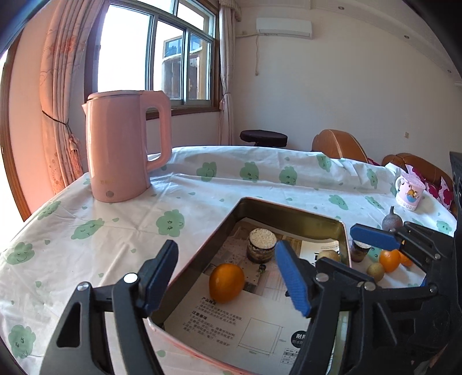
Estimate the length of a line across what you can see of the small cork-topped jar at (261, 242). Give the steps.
True size ≈ 4.2 cm
Edges: (257, 263), (265, 229)
Size in pixels = √((265 − 257)² + (263 − 229)²) = 35 px
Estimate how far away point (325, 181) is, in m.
0.386
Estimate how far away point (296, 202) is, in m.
0.324
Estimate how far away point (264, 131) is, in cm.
220.8
